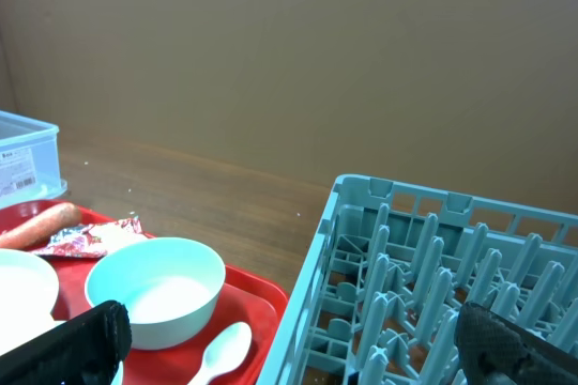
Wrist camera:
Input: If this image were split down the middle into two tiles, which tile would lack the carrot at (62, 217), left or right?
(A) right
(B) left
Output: A
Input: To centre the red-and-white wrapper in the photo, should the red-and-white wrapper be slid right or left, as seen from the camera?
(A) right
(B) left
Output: A
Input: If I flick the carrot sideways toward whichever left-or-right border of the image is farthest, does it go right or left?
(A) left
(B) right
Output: B
